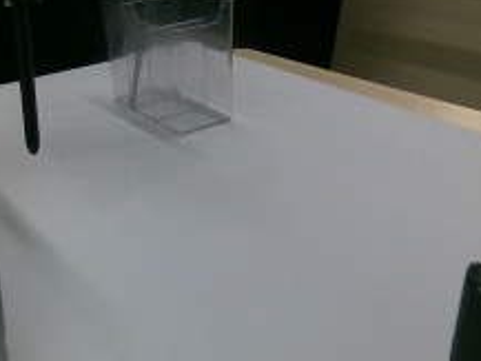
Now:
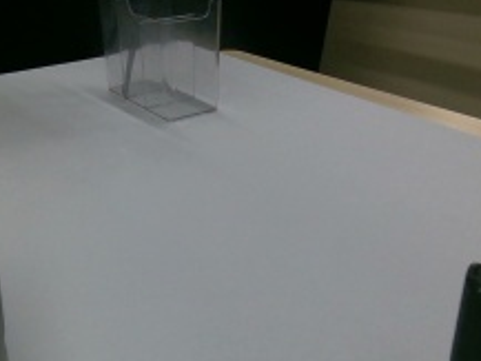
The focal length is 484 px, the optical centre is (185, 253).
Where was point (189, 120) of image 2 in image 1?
[201, 132]
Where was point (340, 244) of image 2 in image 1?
[373, 278]
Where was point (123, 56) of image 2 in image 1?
[129, 62]
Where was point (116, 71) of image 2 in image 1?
[122, 79]
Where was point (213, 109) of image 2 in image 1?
[227, 119]
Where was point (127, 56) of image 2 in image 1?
[134, 63]
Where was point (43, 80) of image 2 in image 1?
[46, 90]
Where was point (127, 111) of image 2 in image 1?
[135, 123]
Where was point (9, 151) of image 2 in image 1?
[11, 172]
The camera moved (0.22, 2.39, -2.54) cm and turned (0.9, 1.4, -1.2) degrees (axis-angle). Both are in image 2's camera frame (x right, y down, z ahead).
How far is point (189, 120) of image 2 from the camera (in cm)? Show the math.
Same point in image 1: (201, 132)
Lens distortion: small
Corrected for the turn = (201, 132) rotated by (-0.9, -1.4, 1.2) degrees = (192, 140)
Disparity in y = 140 - 120 = 20 px
Pixels from centre = 140 - 253 = -113 px
Depth = (focal length × move down - pixels from centre × move ahead) / disparity = (484 × 2.39 - (-113) × (-2.54)) / 20 = (1156.76 - 287.02) / 20 = 869.74 / 20 = 43.5 cm
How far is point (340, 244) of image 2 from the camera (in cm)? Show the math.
Same point in image 1: (373, 278)
Lens distortion: small
Corrected for the turn = (373, 278) rotated by (-0.9, -1.4, 1.2) degrees = (359, 289)
Disparity in y = 289 - 244 = 45 px
Pixels from centre = 289 - 253 = 36 px
Depth = (focal length × move down - pixels from centre × move ahead) / disparity = (484 × 2.39 - 36 × (-2.54)) / 45 = (1156.76 - (-91.44)) / 45 = 1248.2 / 45 = 27.7 cm
